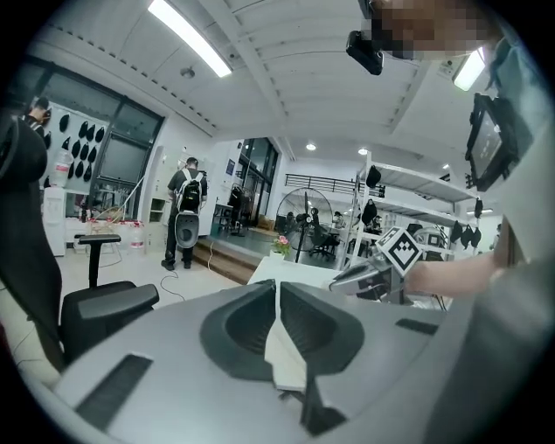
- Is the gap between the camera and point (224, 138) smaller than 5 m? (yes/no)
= Yes
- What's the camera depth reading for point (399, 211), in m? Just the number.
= 1.57
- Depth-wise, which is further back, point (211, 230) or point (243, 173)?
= point (243, 173)
